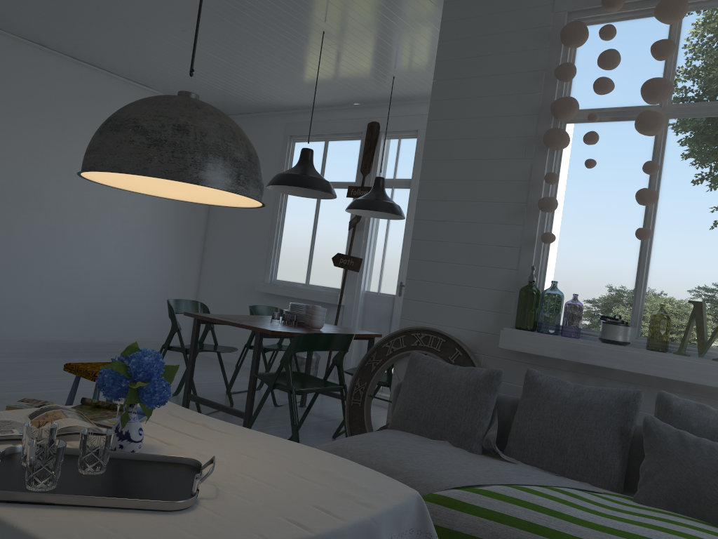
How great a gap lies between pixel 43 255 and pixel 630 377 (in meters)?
6.87

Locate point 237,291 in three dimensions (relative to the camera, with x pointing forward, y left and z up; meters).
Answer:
(9.08, 1.78, -0.16)

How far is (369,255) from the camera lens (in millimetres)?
7805

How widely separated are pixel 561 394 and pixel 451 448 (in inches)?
26.4

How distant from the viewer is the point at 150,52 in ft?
23.4

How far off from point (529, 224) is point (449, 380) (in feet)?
3.89

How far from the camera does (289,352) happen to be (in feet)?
14.6

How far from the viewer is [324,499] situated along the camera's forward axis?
1.88 metres

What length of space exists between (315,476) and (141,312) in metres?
7.42

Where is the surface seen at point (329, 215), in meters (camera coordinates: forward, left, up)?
(8.25, 0.39, 0.87)

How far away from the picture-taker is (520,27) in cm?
424

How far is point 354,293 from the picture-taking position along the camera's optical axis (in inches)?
307

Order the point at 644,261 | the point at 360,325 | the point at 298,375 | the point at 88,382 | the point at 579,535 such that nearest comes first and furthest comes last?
the point at 579,535
the point at 644,261
the point at 298,375
the point at 88,382
the point at 360,325

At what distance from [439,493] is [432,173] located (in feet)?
8.09

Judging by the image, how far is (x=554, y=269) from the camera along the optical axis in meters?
4.02

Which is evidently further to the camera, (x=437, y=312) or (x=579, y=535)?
(x=437, y=312)

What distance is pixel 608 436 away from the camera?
315cm

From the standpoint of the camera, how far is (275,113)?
29.2 feet

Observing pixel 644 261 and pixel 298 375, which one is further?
pixel 298 375

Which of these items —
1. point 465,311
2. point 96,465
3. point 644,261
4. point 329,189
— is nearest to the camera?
point 96,465

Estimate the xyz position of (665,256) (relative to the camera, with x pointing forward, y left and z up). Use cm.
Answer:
(364, -179, 14)

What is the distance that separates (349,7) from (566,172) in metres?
2.47

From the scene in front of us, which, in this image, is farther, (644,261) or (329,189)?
(329,189)
